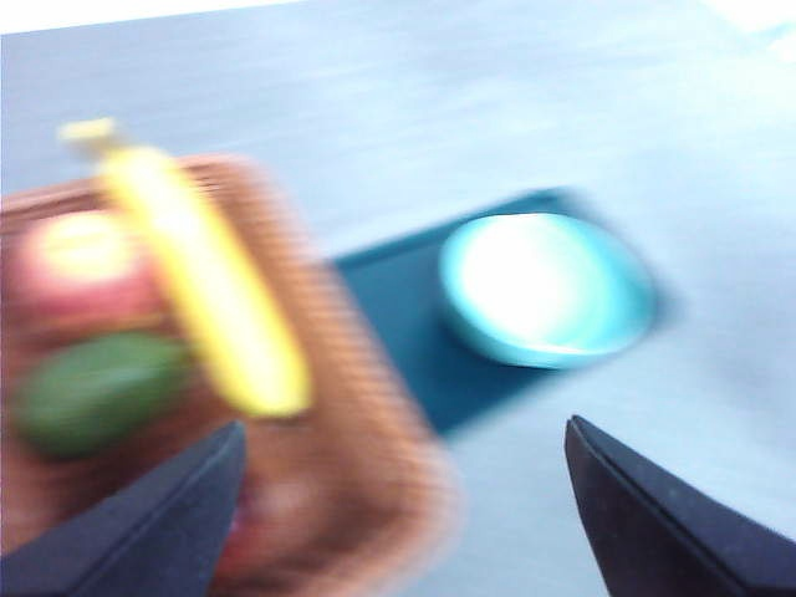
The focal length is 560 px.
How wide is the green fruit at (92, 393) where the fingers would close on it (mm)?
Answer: 54
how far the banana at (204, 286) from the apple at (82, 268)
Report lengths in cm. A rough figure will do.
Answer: 6
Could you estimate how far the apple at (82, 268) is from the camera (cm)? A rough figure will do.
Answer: 30
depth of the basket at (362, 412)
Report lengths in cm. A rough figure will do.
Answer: 31
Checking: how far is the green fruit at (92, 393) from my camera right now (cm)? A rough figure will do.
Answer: 28
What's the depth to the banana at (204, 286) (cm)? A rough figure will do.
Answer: 33
